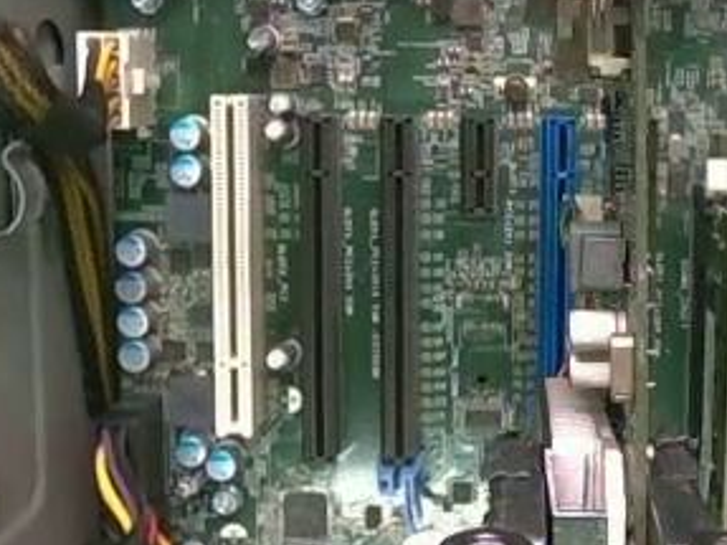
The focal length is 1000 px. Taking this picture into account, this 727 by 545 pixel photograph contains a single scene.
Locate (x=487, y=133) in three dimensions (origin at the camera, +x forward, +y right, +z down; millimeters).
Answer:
(245, 31, -35)

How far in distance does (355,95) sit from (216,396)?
0.083m

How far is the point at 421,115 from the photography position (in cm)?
25.6

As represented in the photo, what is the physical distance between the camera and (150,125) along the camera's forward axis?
261 mm

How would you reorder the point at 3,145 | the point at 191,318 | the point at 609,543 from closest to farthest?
the point at 609,543
the point at 3,145
the point at 191,318

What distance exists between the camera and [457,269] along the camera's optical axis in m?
0.260

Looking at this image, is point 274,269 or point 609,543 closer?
point 609,543

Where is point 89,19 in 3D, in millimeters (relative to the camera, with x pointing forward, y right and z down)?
(263, -69, -65)

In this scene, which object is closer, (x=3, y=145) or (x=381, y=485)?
(x=3, y=145)

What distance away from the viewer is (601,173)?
9.88 inches

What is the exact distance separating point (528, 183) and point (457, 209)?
1.9 centimetres

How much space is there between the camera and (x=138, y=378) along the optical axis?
0.904 feet

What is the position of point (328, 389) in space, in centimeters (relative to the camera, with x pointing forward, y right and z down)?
(26.8, -0.8, 3.0)

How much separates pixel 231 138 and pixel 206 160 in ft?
0.049

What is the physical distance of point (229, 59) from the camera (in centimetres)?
26.0

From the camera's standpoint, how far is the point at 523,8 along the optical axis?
0.247 m

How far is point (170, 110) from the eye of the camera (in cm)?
26.4

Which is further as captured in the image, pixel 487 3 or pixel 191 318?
pixel 191 318

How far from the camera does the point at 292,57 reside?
25.7cm

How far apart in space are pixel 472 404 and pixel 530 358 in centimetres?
2.0

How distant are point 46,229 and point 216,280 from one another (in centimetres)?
4.1

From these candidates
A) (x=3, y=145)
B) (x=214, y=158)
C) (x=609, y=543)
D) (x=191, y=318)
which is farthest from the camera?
(x=191, y=318)

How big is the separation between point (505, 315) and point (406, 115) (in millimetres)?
58
